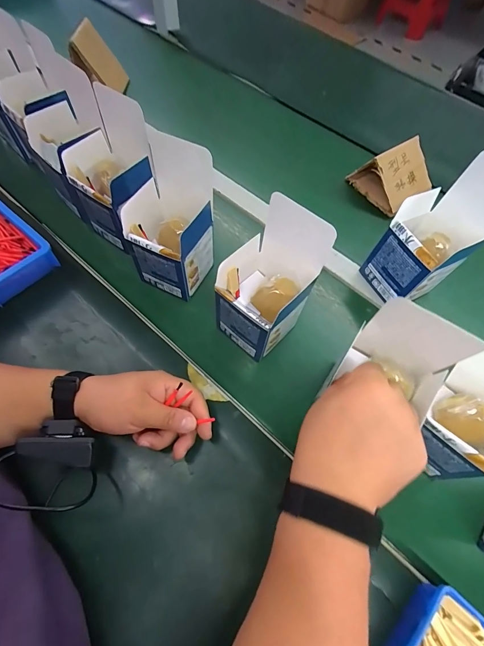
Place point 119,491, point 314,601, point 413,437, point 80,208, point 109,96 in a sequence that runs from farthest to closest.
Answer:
1. point 80,208
2. point 109,96
3. point 119,491
4. point 413,437
5. point 314,601

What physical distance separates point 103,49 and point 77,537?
800 millimetres

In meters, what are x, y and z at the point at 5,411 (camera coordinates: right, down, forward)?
(-0.236, 0.089, 0.316)

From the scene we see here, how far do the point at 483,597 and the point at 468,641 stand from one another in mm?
164

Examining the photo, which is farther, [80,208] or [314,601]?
[80,208]

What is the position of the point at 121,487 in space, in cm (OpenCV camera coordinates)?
(-13.4, 18.5, 35.2)

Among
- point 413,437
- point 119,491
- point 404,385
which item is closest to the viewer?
point 413,437

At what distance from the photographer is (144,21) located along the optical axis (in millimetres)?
820

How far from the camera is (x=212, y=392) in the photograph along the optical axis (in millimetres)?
405

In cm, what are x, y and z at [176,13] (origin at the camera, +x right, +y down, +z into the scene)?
(-17.3, -81.0, 86.7)

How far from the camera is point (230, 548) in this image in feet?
1.11

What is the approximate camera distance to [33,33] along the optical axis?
45.2cm

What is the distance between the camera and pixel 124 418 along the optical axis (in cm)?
31.9

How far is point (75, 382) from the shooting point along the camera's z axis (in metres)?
0.32

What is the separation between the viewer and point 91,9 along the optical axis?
869 millimetres

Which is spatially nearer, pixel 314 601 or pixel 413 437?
pixel 314 601

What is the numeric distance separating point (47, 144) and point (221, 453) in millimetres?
487

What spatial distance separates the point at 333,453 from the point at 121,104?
46.0 cm

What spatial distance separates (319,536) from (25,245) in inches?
19.31

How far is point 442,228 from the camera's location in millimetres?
440

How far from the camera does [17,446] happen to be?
0.983 feet

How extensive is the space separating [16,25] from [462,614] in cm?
87.6

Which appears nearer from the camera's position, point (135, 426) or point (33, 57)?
point (135, 426)
